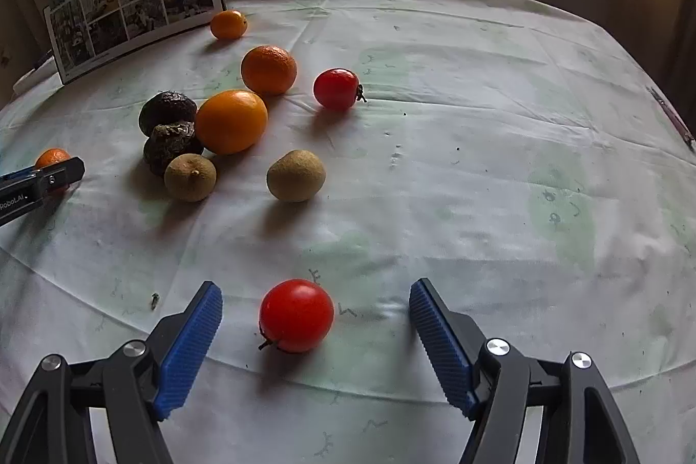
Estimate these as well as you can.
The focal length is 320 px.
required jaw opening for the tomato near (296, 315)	2.6cm
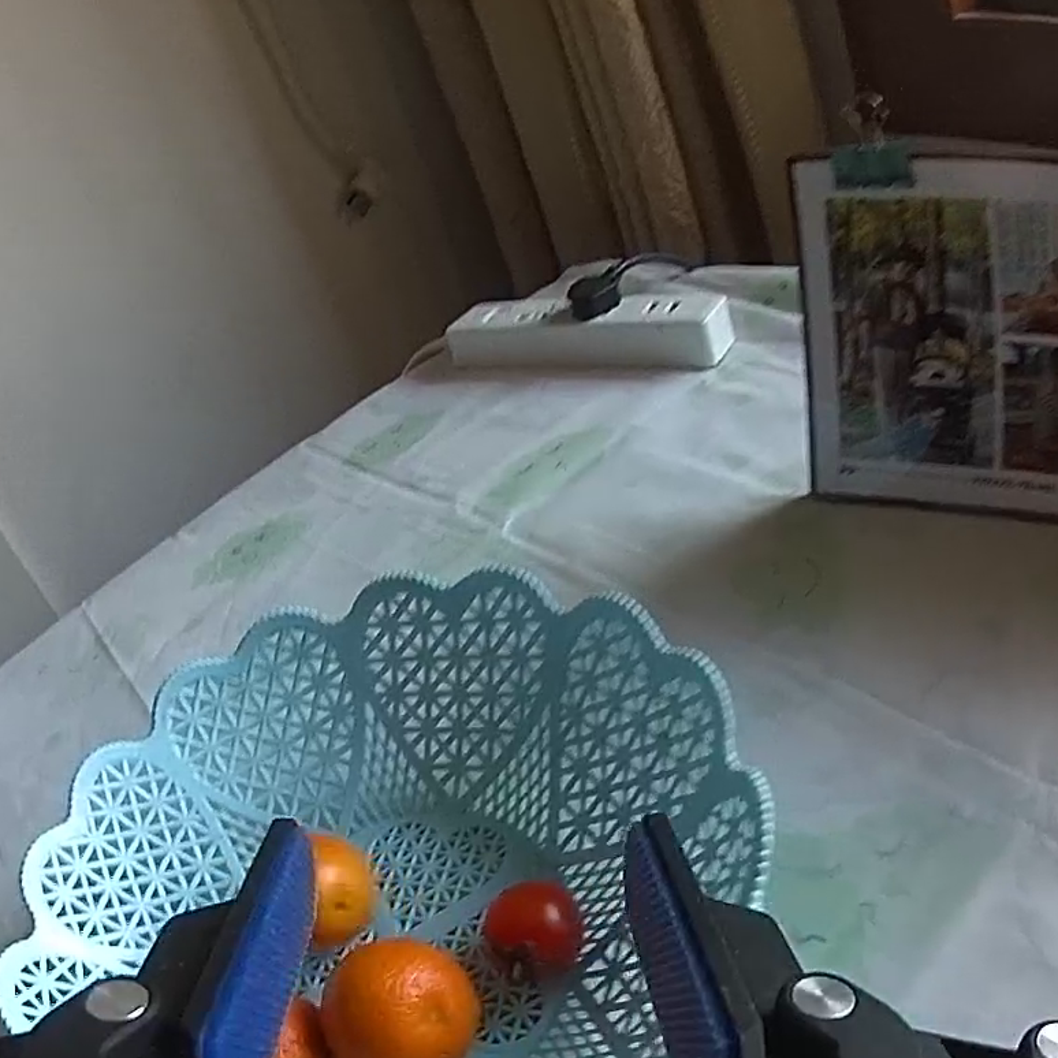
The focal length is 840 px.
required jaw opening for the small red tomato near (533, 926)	2.7cm
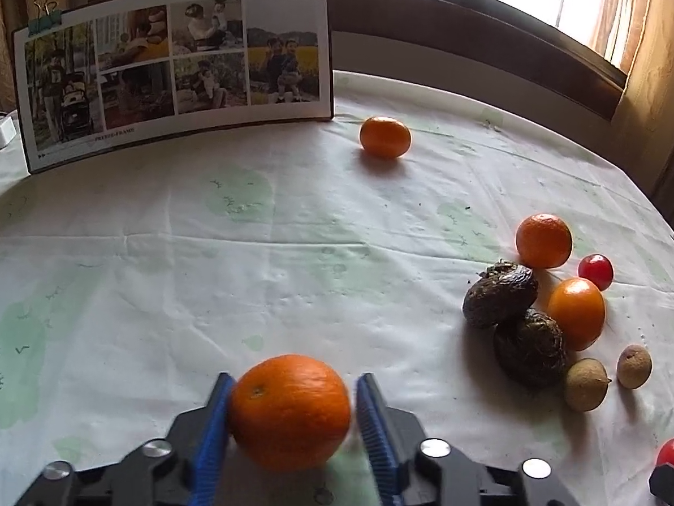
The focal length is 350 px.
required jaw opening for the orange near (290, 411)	3.7cm
